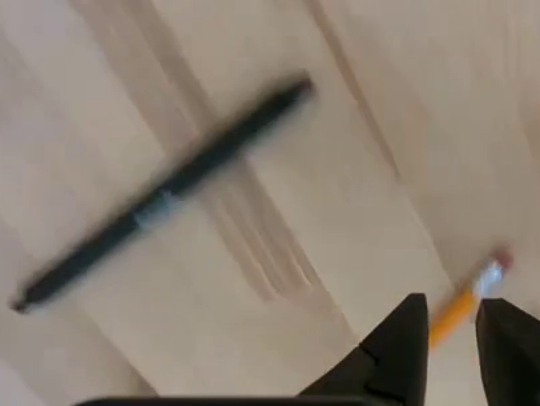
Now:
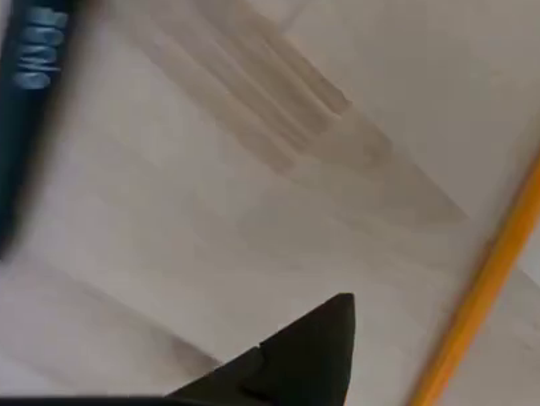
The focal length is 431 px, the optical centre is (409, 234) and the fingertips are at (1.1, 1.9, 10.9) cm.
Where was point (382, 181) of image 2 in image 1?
[327, 329]
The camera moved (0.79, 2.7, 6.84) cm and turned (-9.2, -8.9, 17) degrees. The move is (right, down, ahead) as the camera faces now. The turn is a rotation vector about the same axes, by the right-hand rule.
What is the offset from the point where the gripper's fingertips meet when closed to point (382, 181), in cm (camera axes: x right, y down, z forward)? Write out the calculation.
Match in image 1: (327, 329)
Lens distortion: small
Without the rotation = (327, 329) rotated by (9.2, 8.9, -17) degrees = (415, 268)
Shift in y = 268 - 181 = 87 px
Pixels from centre = 268 - 234 = 34 px
Depth = (focal length * move down - pixels from centre * move ahead) / shift = (431 * 2.7 - 34 * 6.84) / 87 = (1163.7 - 232.56) / 87 = 931.14 / 87 = 10.7 cm
Right of the camera = (x - centre x) * depth / focal length = (382 - 409) * 10.7 / 431 = -0.7 cm
Down from the camera = (y - centre y) * depth / focal length = (181 - 234) * 10.7 / 431 = -1.3 cm
From the fingertips = (right, down, depth) - fingertips = (-0.7, -1.3, 10.7) - (1.1, 1.9, 10.9) = (-1.8, -3.2, -0.2) cm
If I closed now, would that point be between the fingertips? no
